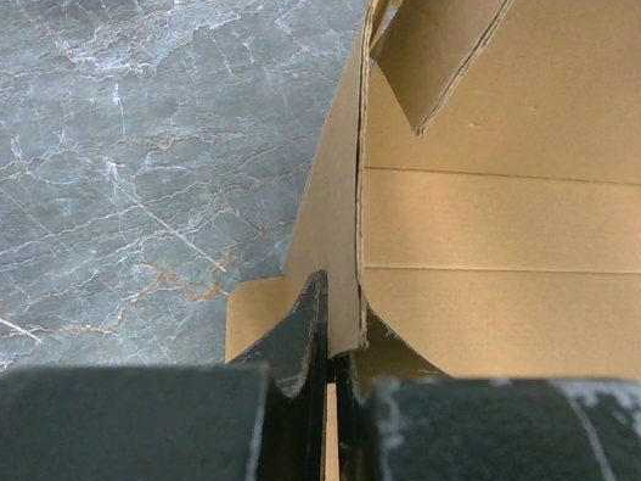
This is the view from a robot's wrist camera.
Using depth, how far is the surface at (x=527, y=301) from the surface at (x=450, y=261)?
around 0.053 meters

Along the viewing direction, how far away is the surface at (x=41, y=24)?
around 0.257 meters

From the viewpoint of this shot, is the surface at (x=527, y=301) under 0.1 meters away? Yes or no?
no

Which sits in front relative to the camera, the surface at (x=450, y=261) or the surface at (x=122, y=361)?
the surface at (x=122, y=361)

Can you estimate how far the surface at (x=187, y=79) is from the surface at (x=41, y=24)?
around 0.081 meters

